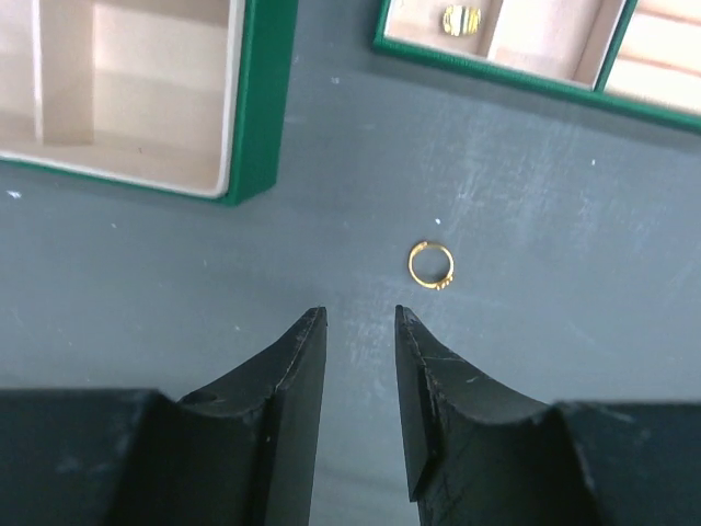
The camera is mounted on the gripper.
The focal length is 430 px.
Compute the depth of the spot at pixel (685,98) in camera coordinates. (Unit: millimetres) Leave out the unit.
162
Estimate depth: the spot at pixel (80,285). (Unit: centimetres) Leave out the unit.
22.7
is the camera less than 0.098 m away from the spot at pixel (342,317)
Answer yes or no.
no
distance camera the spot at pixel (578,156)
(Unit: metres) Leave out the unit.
0.190
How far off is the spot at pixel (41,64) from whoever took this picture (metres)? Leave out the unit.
0.160
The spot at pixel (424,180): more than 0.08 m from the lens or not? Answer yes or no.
yes
